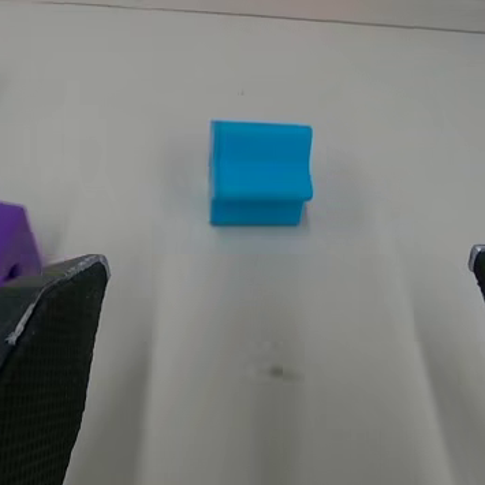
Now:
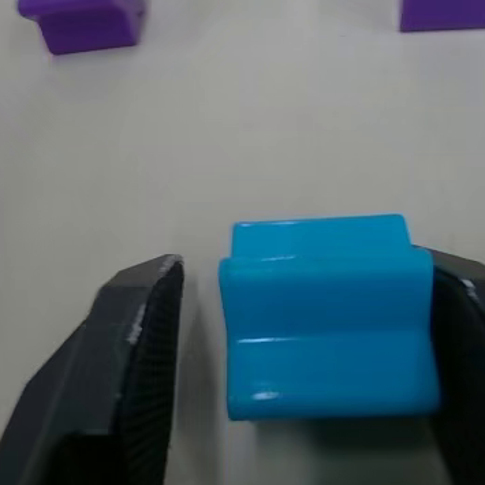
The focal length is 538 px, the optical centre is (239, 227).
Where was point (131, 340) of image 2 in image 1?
on the gripper
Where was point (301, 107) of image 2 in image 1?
out of view
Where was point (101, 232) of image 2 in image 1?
out of view
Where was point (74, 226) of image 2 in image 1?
out of view
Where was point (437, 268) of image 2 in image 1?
on the gripper
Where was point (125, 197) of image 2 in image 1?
out of view
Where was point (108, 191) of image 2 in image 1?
out of view
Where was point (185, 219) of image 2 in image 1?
out of view
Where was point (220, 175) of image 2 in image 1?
out of view
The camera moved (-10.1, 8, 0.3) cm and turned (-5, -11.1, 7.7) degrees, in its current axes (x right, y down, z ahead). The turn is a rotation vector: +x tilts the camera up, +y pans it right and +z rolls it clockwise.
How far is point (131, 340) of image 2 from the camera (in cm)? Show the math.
In image 1: it moves with the camera, so can't triangulate
Estimated depth ≈ 7.3 cm
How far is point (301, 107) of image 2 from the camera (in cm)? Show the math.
In image 1: out of view, so can't triangulate
Estimated depth ≈ 13.6 cm
